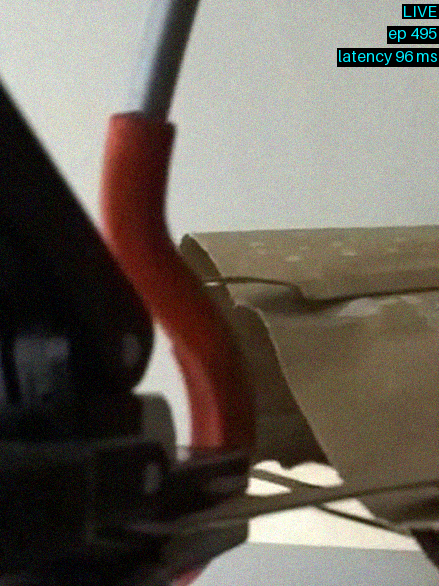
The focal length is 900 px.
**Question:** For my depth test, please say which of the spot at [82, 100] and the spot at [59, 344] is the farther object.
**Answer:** The spot at [82, 100].

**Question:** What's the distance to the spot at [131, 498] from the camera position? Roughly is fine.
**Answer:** 0.12 m.

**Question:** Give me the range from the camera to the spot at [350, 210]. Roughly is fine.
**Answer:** 0.56 m.

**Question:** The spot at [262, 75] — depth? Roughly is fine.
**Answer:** 0.50 m.

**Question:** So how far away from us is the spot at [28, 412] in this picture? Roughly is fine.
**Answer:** 0.13 m.

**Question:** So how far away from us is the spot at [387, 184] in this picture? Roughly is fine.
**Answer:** 0.55 m.

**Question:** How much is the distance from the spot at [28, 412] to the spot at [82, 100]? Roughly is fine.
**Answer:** 0.41 m.

